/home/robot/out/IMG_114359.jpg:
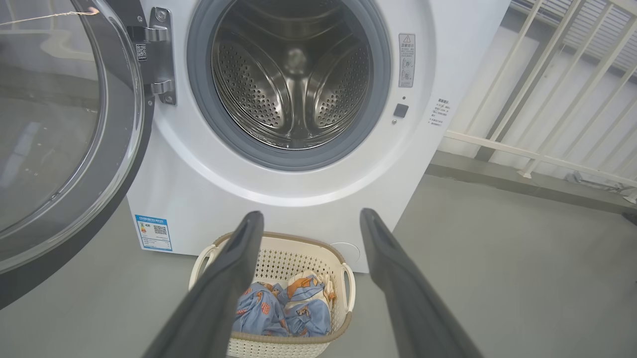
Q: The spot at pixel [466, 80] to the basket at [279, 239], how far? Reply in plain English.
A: Around 18.4 inches, point to point.
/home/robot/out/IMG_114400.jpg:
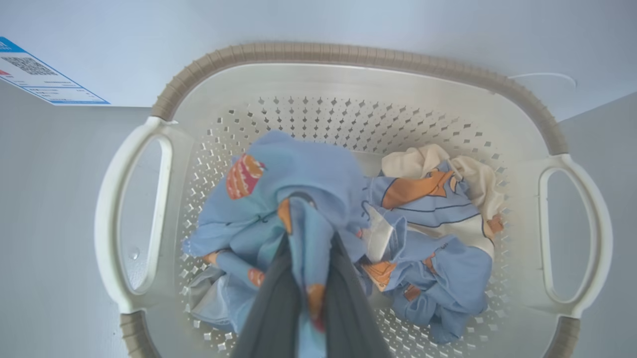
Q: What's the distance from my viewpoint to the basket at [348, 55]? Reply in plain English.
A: 6.6 inches from the camera.
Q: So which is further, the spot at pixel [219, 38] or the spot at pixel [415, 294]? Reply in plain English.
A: Probably the spot at pixel [415, 294].
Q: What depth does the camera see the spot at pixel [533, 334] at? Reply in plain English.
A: The camera is 6.2 inches from the spot at pixel [533, 334].
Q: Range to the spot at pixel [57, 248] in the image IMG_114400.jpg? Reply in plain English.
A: I'd say 10.3 inches.
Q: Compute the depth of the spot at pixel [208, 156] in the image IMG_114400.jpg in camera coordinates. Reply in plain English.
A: Close to 8.1 inches.
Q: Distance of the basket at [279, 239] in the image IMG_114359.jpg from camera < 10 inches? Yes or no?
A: No
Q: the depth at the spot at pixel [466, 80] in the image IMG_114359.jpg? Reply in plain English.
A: Roughly 15.3 inches.
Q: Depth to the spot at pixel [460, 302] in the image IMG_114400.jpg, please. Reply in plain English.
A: That's 7.0 inches.
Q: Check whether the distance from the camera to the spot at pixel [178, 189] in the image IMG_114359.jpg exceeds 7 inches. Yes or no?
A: Yes
